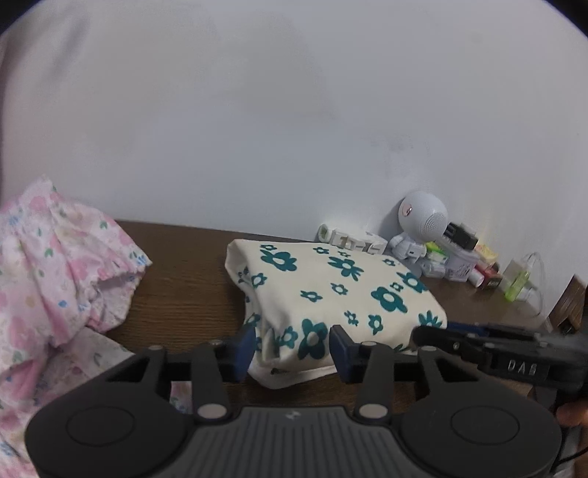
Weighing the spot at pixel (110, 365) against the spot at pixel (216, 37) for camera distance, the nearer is the spot at pixel (110, 365).
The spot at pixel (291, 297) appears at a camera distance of 18 cm.
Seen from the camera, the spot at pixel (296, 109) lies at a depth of 32 cm.
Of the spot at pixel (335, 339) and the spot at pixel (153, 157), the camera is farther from the spot at pixel (153, 157).
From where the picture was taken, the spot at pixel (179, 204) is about 32 cm away.
